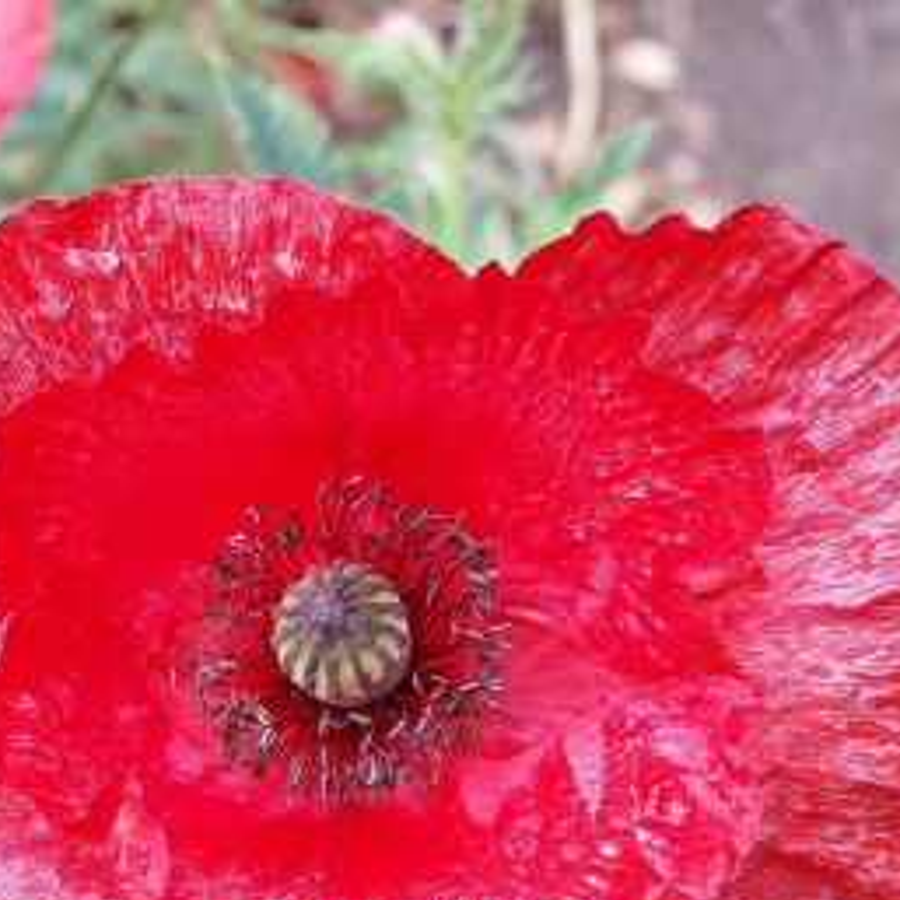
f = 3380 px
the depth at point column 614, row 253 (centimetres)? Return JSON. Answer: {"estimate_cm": 17.2}
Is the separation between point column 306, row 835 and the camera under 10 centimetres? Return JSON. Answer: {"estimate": false}
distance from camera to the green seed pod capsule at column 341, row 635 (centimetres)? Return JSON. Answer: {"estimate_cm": 19.3}
